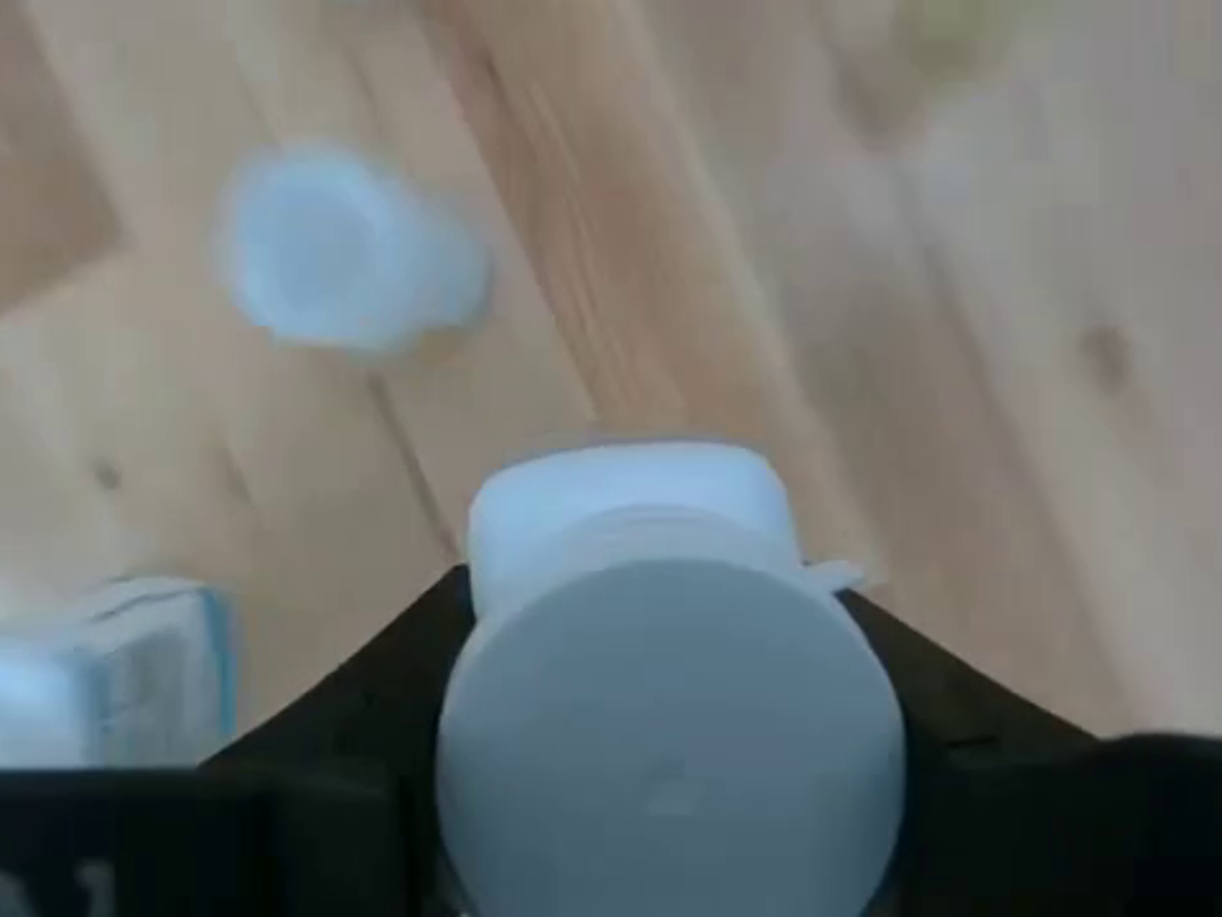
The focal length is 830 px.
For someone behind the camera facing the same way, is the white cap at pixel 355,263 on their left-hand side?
Yes.

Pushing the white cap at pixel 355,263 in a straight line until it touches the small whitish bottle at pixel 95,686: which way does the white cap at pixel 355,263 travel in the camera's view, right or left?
Left.

